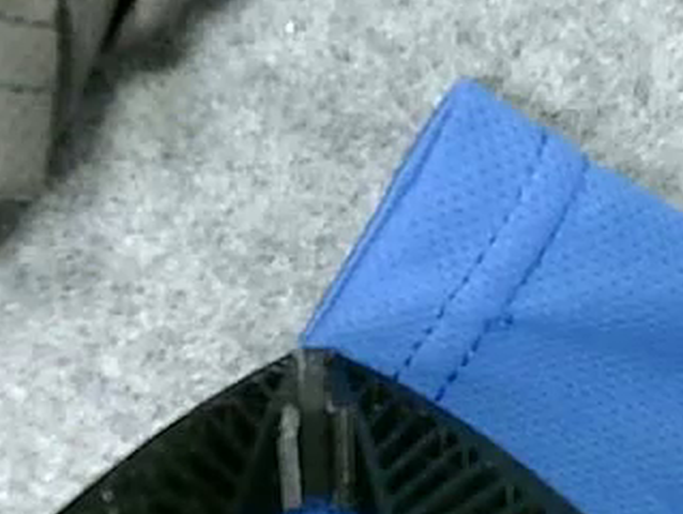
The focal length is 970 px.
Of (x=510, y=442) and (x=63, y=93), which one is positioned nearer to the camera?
(x=63, y=93)

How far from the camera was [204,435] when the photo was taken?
107 mm

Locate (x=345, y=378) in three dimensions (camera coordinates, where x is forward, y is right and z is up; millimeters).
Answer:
(117, 1, -15)

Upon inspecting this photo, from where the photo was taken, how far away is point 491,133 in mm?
117

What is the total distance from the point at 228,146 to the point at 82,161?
0.058 ft

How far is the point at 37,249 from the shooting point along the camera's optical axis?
12.1 cm

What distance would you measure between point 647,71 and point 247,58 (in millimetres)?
49

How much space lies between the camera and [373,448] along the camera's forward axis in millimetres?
105

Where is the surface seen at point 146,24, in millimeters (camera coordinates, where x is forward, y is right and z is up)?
(107, -21, 26)

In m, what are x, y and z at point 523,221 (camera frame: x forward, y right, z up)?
(0.117, 0.022, 0.004)

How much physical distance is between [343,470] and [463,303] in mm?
25

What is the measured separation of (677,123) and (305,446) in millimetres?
61

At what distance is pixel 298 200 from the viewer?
0.121 m

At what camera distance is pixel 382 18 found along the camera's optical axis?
0.117 m

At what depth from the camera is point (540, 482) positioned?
9.7 centimetres

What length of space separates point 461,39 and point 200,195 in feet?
0.123

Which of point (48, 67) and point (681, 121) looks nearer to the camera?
point (48, 67)

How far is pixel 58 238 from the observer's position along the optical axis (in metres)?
0.121

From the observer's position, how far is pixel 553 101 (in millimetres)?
119

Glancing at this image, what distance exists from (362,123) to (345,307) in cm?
2.3
